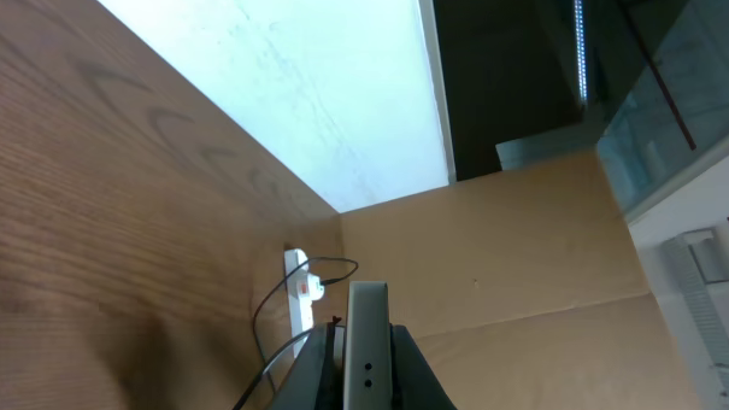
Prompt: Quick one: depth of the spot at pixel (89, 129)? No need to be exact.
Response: 41 cm

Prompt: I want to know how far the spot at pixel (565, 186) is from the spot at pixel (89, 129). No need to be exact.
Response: 108 cm

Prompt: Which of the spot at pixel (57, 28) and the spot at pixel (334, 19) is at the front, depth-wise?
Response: The spot at pixel (57, 28)

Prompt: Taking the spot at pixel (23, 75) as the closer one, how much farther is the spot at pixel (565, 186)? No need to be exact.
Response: 73 cm

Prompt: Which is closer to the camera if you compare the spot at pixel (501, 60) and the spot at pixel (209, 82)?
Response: The spot at pixel (209, 82)

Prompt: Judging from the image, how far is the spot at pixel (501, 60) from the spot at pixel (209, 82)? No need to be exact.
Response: 55 cm

